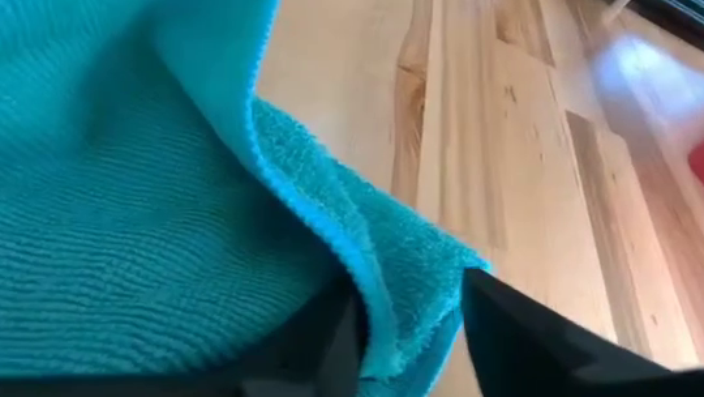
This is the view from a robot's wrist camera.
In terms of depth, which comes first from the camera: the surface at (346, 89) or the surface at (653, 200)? the surface at (346, 89)
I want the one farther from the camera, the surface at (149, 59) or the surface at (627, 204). the surface at (627, 204)
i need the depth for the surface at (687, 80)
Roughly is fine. 36 cm
